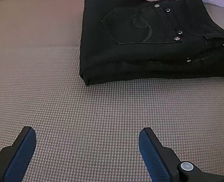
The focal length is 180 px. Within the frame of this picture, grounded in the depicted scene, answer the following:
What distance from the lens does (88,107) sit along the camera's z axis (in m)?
0.227

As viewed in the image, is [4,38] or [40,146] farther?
[4,38]

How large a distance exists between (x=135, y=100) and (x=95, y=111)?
0.173ft

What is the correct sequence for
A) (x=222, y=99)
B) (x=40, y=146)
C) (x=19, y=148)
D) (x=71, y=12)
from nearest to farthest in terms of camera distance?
(x=19, y=148)
(x=40, y=146)
(x=222, y=99)
(x=71, y=12)

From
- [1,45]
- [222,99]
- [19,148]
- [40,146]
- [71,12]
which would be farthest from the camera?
[71,12]

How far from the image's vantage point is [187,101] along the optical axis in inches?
9.27

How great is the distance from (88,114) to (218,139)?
0.171 metres

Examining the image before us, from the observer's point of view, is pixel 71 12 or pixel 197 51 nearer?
pixel 197 51

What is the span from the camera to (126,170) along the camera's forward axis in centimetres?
17.9

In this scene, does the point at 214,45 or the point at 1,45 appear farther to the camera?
the point at 1,45

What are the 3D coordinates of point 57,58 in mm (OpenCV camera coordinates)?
(-88, -53, 283)

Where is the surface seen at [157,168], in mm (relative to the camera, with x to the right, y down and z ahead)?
(24, 39, 85)

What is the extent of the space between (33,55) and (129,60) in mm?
168

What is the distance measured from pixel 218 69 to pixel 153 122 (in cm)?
14.5

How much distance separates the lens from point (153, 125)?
0.213 m

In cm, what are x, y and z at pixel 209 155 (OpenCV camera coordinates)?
(12.0, 7.8, 18.6)

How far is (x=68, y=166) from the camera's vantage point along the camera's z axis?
179 mm

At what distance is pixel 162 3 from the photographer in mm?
331

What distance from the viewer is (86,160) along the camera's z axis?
0.185m

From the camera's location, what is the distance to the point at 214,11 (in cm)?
41.9

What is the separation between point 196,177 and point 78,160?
14.1 cm

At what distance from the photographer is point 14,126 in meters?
0.205

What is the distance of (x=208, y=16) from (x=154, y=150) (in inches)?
12.43
